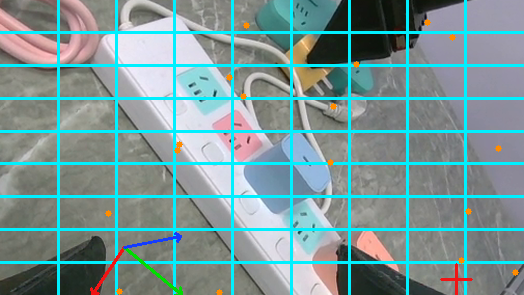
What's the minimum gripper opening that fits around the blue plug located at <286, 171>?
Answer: 4.9 centimeters
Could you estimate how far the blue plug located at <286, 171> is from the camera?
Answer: 26.4 centimeters
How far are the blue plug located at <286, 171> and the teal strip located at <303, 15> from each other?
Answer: 23.5 centimeters
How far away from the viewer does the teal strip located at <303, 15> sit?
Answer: 41.7 centimeters
